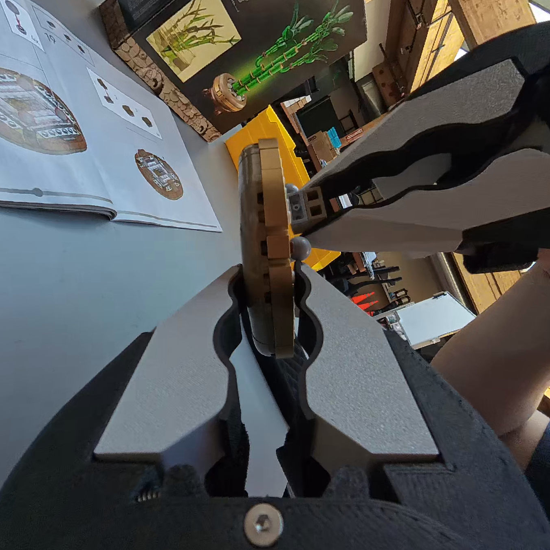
Question: Estimate the distance from the camera to the grey table @ (9, 307).
a: 0.149 metres
b: 0.073 metres
Answer: a

Question: Please report how much more distance separates the camera from the small dark-tan brick @ (315, 205) than from point (326, 370).
a: 0.249 metres
b: 0.066 metres
c: 0.128 metres
Answer: b

Question: I'd like the distance from the camera to point (87, 80).
a: 1.114 metres
b: 0.561 metres
c: 2.213 metres
d: 0.283 metres
Answer: d

